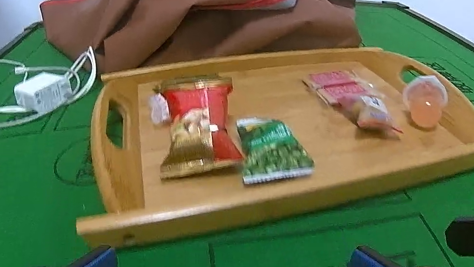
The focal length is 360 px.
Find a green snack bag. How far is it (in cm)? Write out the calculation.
Location: (272, 150)
Edges: (243, 152), (302, 147)
Span in the image = sqrt((302 - 243)^2 + (152 - 147)^2) = 59 px
Actual span: about 4.3 cm
Depth = focal length * actual span / span in the image = 360 * 4.3 / 59 = 26.2 cm
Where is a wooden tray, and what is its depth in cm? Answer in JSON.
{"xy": [334, 189], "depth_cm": 23.8}
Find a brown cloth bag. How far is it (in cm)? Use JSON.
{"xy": [209, 9], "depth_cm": 40.6}
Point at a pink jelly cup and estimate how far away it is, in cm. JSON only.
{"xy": [425, 100], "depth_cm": 31.4}
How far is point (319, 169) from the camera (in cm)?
27.7
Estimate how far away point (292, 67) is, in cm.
44.1
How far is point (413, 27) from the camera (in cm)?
69.1
